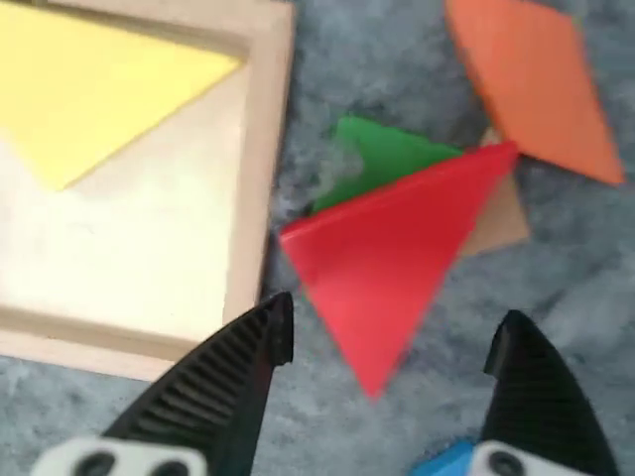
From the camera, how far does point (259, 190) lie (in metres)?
0.129

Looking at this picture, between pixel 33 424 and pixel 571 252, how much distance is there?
0.204 m

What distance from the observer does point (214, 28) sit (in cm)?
11.7

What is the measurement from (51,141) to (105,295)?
52 millimetres

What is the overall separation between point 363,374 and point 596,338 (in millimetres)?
78

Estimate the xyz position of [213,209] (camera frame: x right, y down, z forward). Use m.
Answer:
(-0.031, -0.007, 0.140)

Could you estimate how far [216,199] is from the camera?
13.9 cm

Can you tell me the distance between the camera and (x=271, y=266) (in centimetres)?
14.7

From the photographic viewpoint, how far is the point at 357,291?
0.136m

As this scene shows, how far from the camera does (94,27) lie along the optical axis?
0.119m

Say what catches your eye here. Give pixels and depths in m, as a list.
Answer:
- red triangle (388, 257): 0.132 m

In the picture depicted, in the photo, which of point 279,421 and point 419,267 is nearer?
point 419,267

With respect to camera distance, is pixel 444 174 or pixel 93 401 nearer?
pixel 444 174

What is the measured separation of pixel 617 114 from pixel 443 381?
0.099 meters

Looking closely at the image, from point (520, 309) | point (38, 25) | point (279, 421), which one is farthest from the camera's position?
point (279, 421)

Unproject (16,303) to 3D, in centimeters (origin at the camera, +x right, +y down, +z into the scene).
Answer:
(-10.2, 2.4, 15.5)

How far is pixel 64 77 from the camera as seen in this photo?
0.405 feet

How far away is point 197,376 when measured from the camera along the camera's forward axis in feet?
0.302
